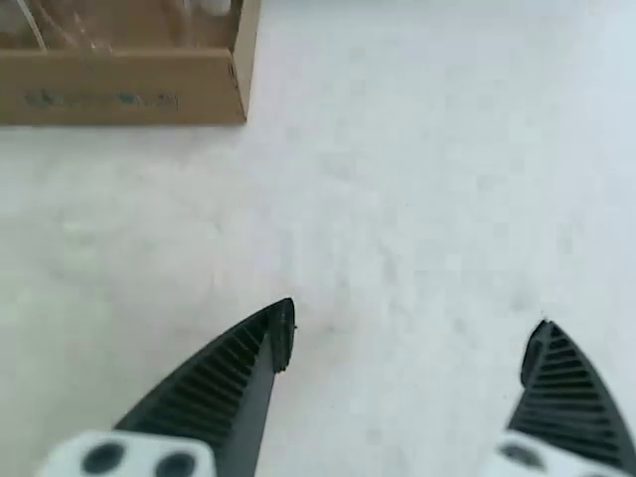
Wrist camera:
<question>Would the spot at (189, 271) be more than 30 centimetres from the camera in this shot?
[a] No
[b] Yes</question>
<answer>a</answer>
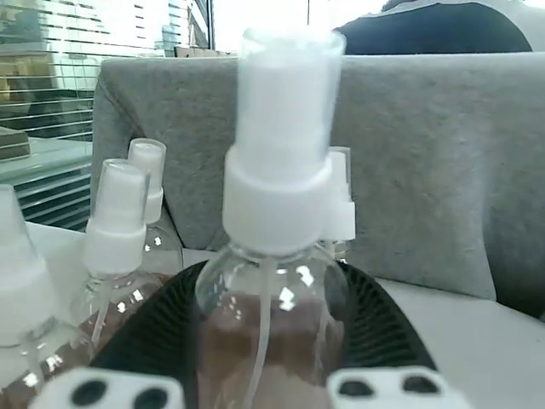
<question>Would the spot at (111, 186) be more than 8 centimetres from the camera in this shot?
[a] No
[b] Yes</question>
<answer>b</answer>
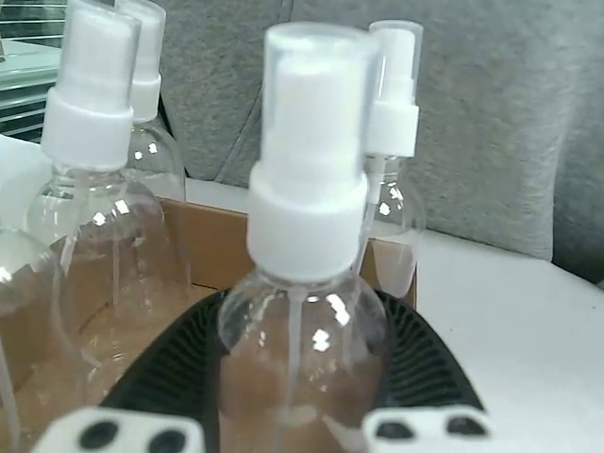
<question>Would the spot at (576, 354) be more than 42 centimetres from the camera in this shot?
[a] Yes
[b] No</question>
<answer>b</answer>
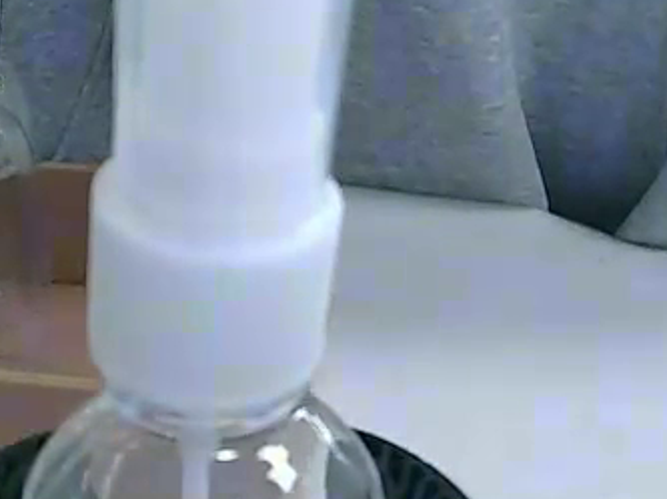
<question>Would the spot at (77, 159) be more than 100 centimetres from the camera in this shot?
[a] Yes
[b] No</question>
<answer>b</answer>
